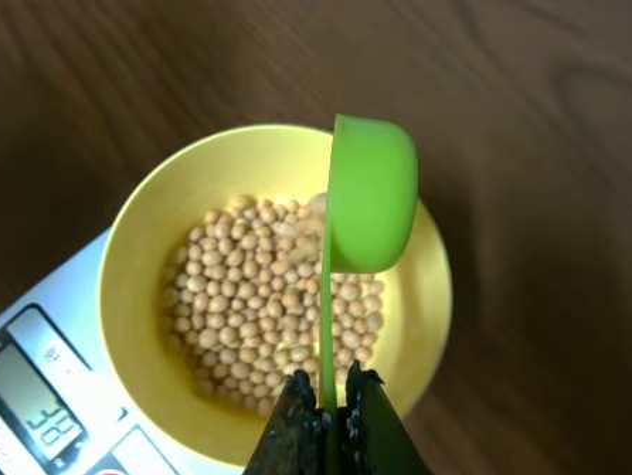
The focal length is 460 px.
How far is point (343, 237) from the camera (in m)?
0.120
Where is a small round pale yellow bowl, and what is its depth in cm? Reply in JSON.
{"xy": [257, 160], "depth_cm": 18.2}
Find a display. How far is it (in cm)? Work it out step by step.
Location: (53, 427)
Edge pixels: (14, 414), (49, 387)
Size in the image = sqrt((49 - 14)^2 + (414 - 387)^2) = 44 px
Real size ≈ 1.8 cm
Distance = focal length * real size / size in the image = 460 * 1.8 / 44 = 18.8 cm
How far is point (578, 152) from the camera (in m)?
0.281
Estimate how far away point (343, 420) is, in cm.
8.0
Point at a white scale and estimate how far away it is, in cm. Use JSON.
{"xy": [68, 453], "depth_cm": 19.4}
